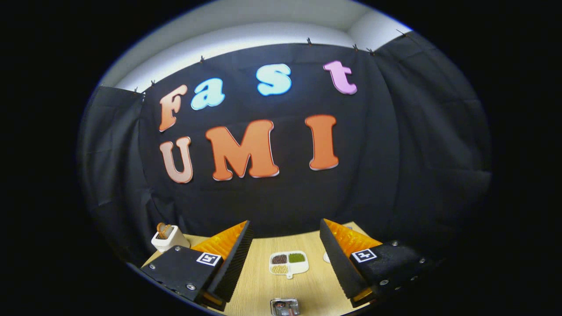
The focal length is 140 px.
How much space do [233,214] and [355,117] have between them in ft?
2.975

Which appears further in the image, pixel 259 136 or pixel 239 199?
pixel 239 199

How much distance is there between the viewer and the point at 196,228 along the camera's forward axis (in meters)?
0.798

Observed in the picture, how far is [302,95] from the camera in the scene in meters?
0.627

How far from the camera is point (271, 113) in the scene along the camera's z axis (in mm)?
646

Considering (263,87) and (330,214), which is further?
(330,214)

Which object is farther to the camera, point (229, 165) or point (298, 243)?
point (229, 165)

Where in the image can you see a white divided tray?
[288, 263]

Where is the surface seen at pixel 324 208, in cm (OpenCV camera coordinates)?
(21.9, 28.5, 74.0)

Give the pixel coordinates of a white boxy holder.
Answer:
[169, 238]

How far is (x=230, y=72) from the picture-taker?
1.987ft

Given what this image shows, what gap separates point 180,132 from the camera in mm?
673

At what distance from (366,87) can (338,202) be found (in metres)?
0.773

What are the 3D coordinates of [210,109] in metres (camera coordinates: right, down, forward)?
(-0.393, -0.330, 0.647)

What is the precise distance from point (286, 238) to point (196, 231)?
70.0 centimetres

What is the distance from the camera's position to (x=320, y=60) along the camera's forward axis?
0.583 m

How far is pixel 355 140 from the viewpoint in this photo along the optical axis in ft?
2.194

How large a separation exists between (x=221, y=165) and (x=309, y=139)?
468 mm

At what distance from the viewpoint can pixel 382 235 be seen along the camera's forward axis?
0.751 metres
